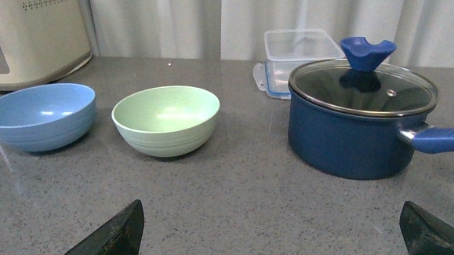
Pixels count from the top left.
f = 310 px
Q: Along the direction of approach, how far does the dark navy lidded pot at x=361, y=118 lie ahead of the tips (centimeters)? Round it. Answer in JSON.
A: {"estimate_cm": 20}
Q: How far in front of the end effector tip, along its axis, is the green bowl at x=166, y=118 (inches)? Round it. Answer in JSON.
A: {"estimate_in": 13}
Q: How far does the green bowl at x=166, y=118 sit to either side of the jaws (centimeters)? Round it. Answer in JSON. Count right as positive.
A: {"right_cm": -11}
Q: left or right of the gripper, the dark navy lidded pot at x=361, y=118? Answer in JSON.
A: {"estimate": "right"}
